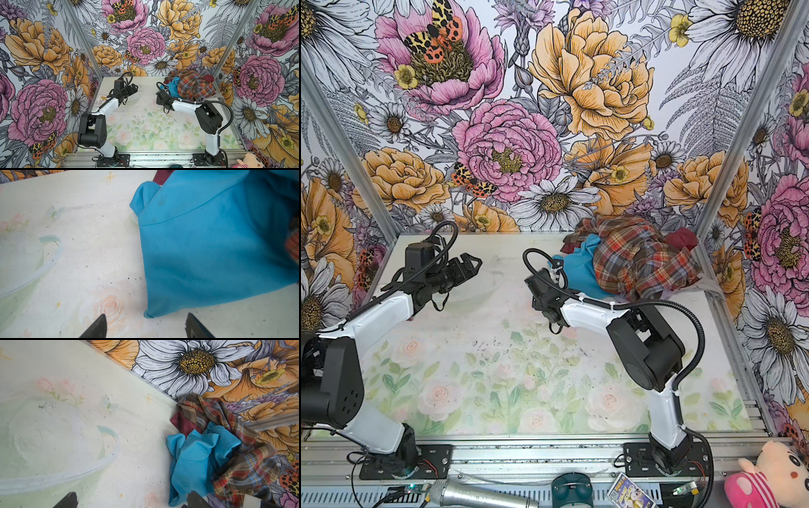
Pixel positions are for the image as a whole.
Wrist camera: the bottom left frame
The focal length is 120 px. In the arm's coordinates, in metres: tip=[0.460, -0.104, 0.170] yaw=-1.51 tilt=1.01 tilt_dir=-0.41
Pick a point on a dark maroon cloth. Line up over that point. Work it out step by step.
Dark maroon cloth: at (186, 423)
Spot straight below the gripper: (77, 491)
Offset right in the picture ≈ 0.306 m
Offset up in the picture ≈ 0.182 m
Picture right, in the arm's axes = (cos(yaw), sin(yaw)) = (cos(-1.51), sin(-1.51)) = (0.061, -0.998)
Picture up, in the arm's axes = (-sin(yaw), cos(yaw)) = (0.998, 0.061)
Move = offset right × picture right + offset up × picture up = 0.306 × (0.061, -0.998) + 0.182 × (0.998, 0.061) = (0.200, -0.294) m
Target = tip + move = (0.460, -0.104) + (0.200, -0.294) = (0.660, -0.398) m
Distance to move = √(0.200² + (-0.294)²) = 0.356 m
Lined up before moving (within 0.02 m)? 0.356 ≥ 0.02, so no
